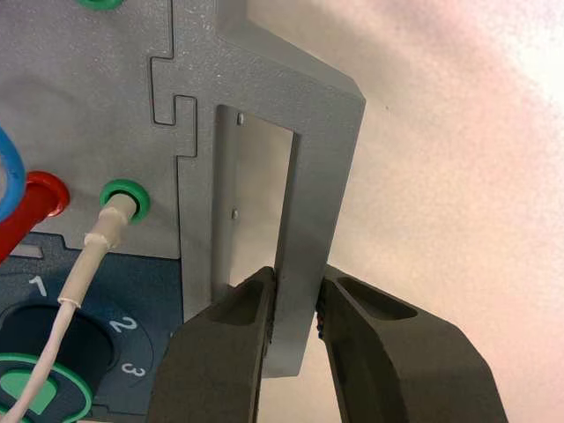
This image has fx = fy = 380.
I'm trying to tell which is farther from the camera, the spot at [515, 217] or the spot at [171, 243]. The spot at [515, 217].
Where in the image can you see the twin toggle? I don't see any twin toggle in this image.
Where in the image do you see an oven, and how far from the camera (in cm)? The camera can't see the oven from here.
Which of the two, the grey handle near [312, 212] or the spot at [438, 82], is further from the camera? The spot at [438, 82].
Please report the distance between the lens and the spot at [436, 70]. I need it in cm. Approx. 17.3cm.
